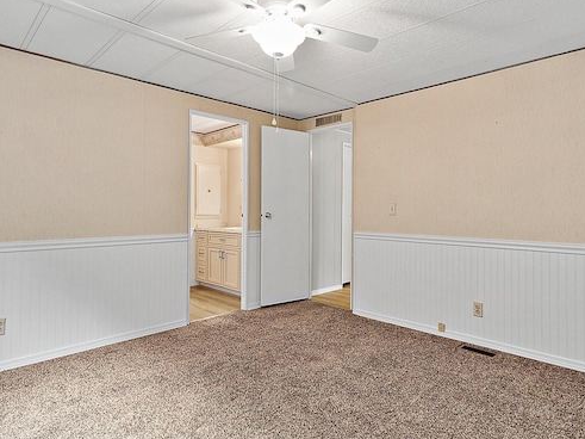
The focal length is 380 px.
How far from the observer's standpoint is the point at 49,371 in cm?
272

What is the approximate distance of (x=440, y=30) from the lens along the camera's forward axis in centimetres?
237

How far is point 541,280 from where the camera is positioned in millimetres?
2855

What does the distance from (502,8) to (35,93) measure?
10.6 feet

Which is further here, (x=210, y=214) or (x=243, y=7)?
(x=210, y=214)

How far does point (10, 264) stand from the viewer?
9.16 feet

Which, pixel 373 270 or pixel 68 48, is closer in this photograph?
pixel 68 48

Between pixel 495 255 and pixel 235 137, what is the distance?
3456 millimetres

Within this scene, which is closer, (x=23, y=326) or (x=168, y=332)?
(x=23, y=326)

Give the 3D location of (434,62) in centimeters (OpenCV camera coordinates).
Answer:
(111, -123, 291)

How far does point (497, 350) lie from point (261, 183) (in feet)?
9.28

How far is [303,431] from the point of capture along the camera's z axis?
196 cm

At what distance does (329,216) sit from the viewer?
17.1 ft

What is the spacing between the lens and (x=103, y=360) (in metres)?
2.90

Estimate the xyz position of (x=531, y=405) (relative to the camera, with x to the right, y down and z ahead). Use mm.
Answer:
(1409, 1088, 2213)

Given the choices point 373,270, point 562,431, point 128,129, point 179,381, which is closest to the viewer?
point 562,431

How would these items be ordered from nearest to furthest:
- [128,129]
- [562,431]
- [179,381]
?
[562,431], [179,381], [128,129]

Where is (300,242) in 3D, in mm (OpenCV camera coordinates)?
(107, 284, 4691)

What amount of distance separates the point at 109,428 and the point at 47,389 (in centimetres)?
75

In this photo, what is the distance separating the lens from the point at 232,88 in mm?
3597

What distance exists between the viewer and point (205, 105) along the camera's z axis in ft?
12.7

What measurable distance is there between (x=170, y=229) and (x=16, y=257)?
122 centimetres

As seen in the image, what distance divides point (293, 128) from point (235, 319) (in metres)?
2.45
